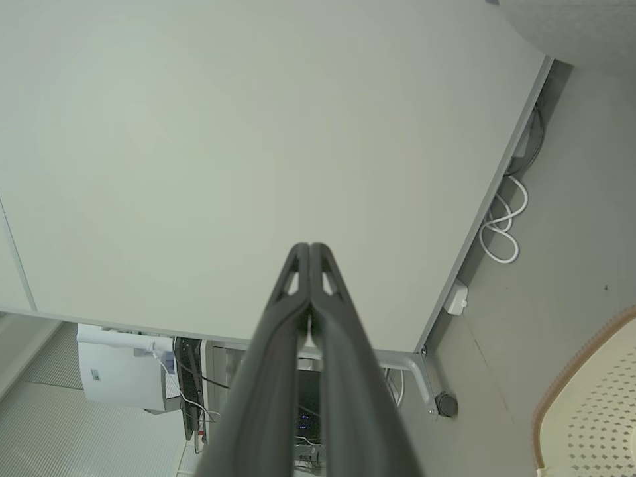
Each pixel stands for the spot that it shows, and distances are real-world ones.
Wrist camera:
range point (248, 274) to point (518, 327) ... 0.652m
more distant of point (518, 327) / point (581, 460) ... point (518, 327)
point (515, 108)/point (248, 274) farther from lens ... point (248, 274)
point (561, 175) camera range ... 0.640m
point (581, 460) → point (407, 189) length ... 0.545m
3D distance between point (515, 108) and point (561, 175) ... 0.164m
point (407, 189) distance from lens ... 0.745m
